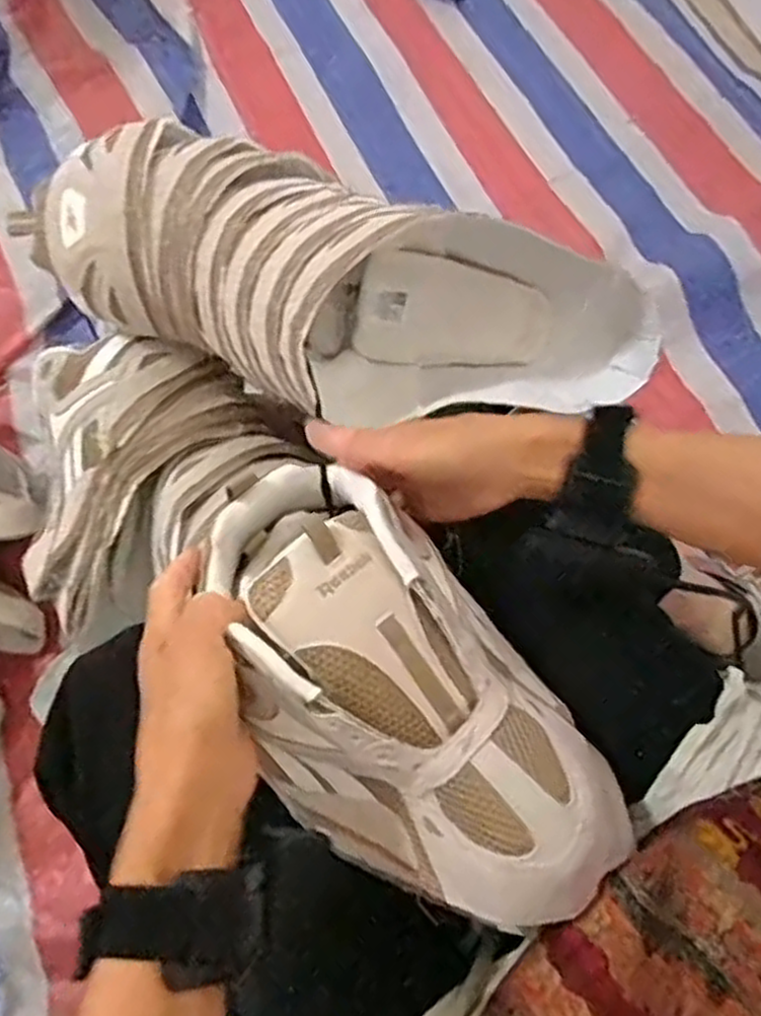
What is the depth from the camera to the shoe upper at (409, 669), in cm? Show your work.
Edges: (223, 506), (562, 922)
Physical size across the line of sight ≈ 27.0 cm
Size in the image = √((562 − 223)² + (922 − 506)²) = 537 px
Focal length ≈ 760 px
Distance from the camera = focal length × physical size / size in the image = 760 × 27.0 / 537 = 38.2 cm
